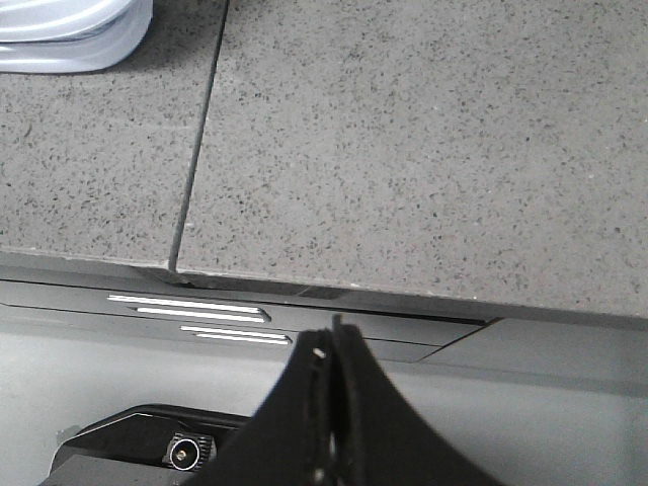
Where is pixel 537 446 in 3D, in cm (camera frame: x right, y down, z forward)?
(39.0, 38.7, 90.7)

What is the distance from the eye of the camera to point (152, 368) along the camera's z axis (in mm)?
962

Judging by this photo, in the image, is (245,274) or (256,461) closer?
(256,461)

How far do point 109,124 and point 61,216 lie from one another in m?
0.061

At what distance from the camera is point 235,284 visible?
0.929ft

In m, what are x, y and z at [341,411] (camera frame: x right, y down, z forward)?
(0.004, 0.033, 0.093)

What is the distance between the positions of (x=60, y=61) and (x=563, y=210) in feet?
0.978

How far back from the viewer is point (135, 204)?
0.918 ft

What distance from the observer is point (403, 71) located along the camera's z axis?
0.300 meters

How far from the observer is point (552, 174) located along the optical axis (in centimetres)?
27.5

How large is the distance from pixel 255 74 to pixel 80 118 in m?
0.107

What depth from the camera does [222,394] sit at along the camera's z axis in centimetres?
95.0

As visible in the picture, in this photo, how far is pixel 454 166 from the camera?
279 millimetres

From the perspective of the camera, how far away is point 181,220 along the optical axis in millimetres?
277

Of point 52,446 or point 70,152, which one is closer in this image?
point 70,152

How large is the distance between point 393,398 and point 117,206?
238 mm

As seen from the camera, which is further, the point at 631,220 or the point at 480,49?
the point at 480,49
